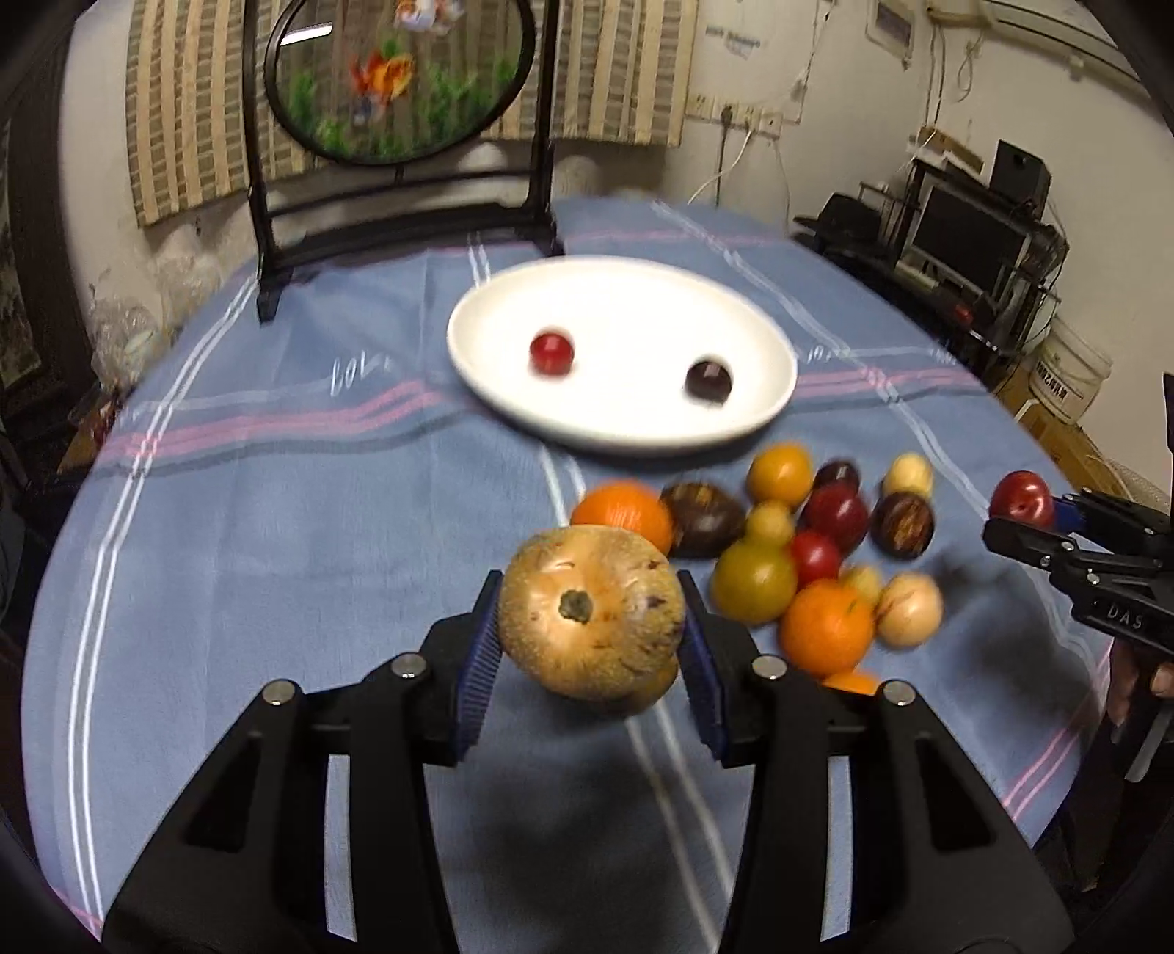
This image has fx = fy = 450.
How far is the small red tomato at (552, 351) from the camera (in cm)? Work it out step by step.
Actual span ≈ 3.0 cm
Opposite edges: (552, 330), (552, 375)
Span in the image = 375 − 330 = 45 px
Distance from the camera = focal length × actual span / span in the image = 450 × 3.0 / 45 = 30.0 cm
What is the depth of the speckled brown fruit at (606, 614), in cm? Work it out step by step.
Actual span ≈ 4.2 cm
Opposite edges: (500, 596), (682, 628)
Span in the image = √((682 − 500)² + (628 − 596)²) = 185 px
Distance from the camera = focal length × actual span / span in the image = 450 × 4.2 / 185 = 10.2 cm
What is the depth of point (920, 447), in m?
0.294
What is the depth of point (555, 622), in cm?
9.6
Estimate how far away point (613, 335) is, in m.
0.353
